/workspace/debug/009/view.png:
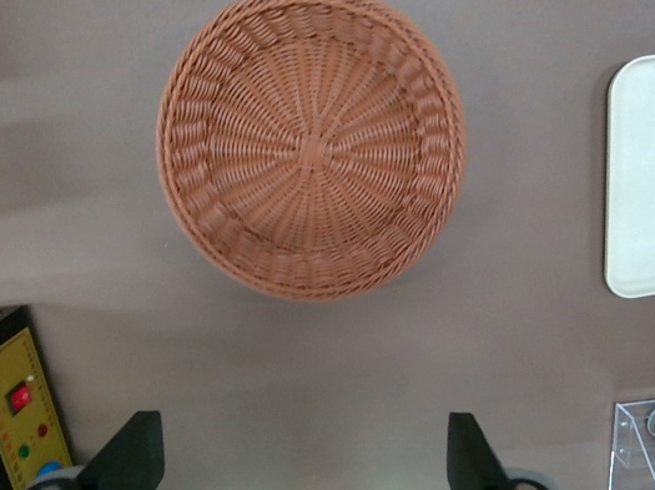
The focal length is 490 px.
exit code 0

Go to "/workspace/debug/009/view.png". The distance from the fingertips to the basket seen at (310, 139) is 374 millimetres.
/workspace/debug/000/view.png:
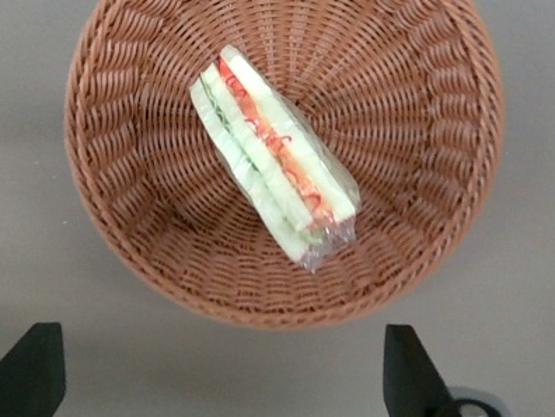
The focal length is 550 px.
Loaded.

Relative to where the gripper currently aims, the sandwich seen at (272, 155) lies 15 millimetres to the right and 26 millimetres up.
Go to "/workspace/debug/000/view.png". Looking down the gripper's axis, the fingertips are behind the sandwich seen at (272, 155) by 168 millimetres.
